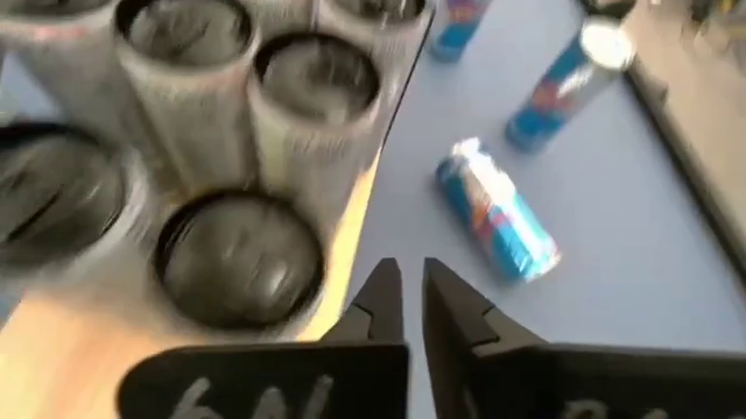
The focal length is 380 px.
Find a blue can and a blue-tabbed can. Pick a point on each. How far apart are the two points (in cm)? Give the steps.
Blue can: at (457, 21), depth ≈ 42.2 cm
Blue-tabbed can: at (491, 207), depth ≈ 34.0 cm
Difference in the image plane ≈ 21.2 cm
Depth difference = 42.2 − 34.0 = 8.2 cm
Straight-line distance = √(difference in the image plane² + depth difference²) = √(21.2² + 8.2²) = 22.7 cm
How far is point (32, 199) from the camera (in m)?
0.113
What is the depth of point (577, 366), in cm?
3.6
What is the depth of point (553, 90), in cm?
37.2
